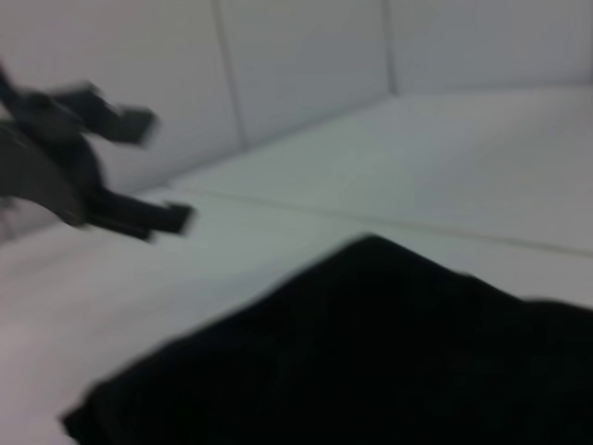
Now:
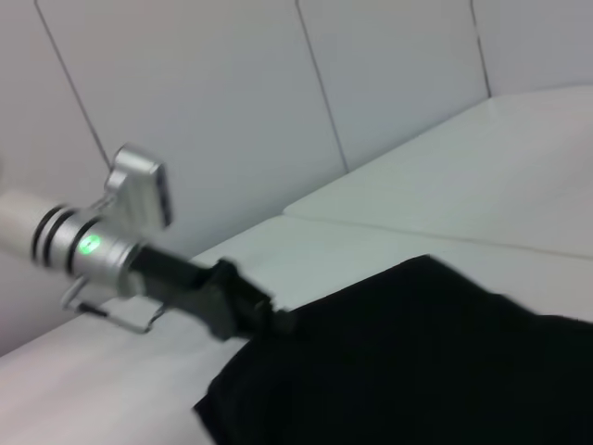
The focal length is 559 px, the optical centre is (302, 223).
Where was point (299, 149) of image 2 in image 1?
[195, 119]
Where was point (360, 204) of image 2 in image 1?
[257, 182]
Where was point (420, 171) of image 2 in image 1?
[322, 156]
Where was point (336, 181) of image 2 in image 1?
[233, 159]
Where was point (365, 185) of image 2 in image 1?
[263, 165]
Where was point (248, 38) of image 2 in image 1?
out of view
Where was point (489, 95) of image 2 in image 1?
[394, 94]
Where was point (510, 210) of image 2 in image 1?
[413, 197]
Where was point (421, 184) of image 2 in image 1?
[322, 167]
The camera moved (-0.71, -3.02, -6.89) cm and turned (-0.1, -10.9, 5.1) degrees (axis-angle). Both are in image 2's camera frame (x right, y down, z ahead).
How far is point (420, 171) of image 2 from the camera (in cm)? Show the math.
Match in image 1: (322, 156)
Lens distortion: small
Without the rotation = (322, 156) rotated by (0.1, 10.9, -5.1) degrees = (424, 147)
Parallax in y = 147 − 171 = -24 px
Pixels from centre = 147 − 223 = -76 px
Depth = (focal length × move down − pixels from centre × move ahead) ÷ parallax = (559 × (-3.02) − (-76) × (-6.89)) ÷ (-24) = (-1688.18 − 523.64) ÷ (-24) = -2211.82 ÷ (-24) = 92.2 cm
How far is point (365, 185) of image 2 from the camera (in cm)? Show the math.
Match in image 1: (263, 165)
Lens distortion: small
Without the rotation = (263, 165) rotated by (0.1, 10.9, -5.1) degrees = (365, 163)
Parallax in y = 163 − 185 = -22 px
Pixels from centre = 163 − 223 = -60 px
Depth = (focal length × move down − pixels from centre × move ahead) ÷ parallax = (559 × (-3.02) − (-60) × (-6.89)) ÷ (-22) = (-1688.18 − 413.4) ÷ (-22) = -2101.58 ÷ (-22) = 95.5 cm
